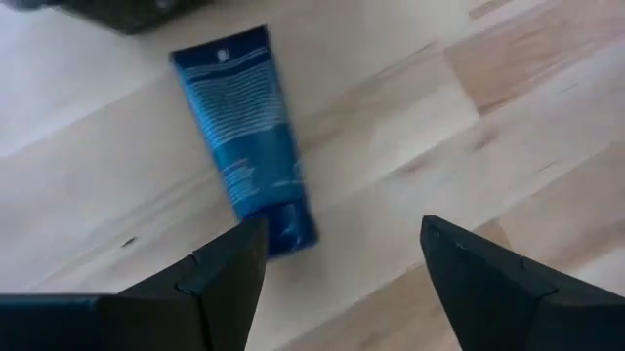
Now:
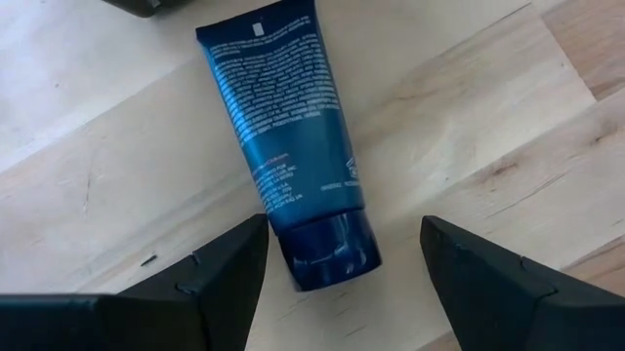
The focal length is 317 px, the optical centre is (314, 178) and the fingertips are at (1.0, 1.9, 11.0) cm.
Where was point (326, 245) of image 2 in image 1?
[277, 225]
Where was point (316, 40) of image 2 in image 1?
[269, 68]
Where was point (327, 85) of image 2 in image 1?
[278, 104]
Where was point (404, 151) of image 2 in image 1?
[339, 154]
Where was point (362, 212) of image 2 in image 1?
[306, 201]
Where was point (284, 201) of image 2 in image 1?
[245, 194]
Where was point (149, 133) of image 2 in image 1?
[128, 135]
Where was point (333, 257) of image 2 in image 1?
[281, 236]
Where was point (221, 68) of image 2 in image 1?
[193, 87]
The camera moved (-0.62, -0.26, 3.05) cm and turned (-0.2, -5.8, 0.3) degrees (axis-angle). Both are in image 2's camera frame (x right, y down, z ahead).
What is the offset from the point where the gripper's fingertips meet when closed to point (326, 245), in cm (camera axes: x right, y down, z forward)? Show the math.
In image 1: (277, 225)
Lens distortion: small
Corrected for the turn = (277, 225) rotated by (0.2, 5.8, -0.3) degrees = (310, 224)
Parallax in y = 224 - 245 = -21 px
Pixels from centre = 224 - 178 = 46 px
Depth = (focal length · move down - pixels from centre · move ahead) / parallax = (317 · (-0.26) - 46 · 3.05) / (-21) = (-82.42 - 140.3) / (-21) = -222.72 / (-21) = 10.6 cm
Right of the camera = (x - centre x) · depth / focal length = (326 - 314) · 10.6 / 317 = 0.4 cm
Down from the camera = (y - centre y) · depth / focal length = (245 - 178) · 10.6 / 317 = 2.2 cm
From the fingertips = (right, down, depth) - fingertips = (0.4, 2.2, 10.6) - (1.0, 1.9, 11.0) = (-0.6, 0.3, -0.4) cm
Between the fingers? yes
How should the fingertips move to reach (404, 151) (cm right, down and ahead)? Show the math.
In image 1: (339, 154)
Lens distortion: small
Corrected for the turn = (339, 154) rotated by (0.2, 5.8, -0.3) degrees = (372, 152)
Parallax in x = 372 - 404 = -32 px
Pixels from centre = 372 - 314 = 58 px
Depth = (focal length · move right - pixels from centre · move ahead) / parallax = (317 · (-0.62) - 58 · 3.05) / (-32) = (-196.54 - 176.9) / (-32) = -373.44 / (-32) = 11.7 cm
Right of the camera = (x - centre x) · depth / focal length = (404 - 314) · 11.7 / 317 = 3.3 cm
Down from the camera = (y - centre y) · depth / focal length = (151 - 178) · 11.7 / 317 = -1.0 cm
From the fingertips = (right, down, depth) - fingertips = (3.3, -1.0, 11.7) - (1.0, 1.9, 11.0) = (2.3, -2.9, 0.7) cm
Between the fingers? no
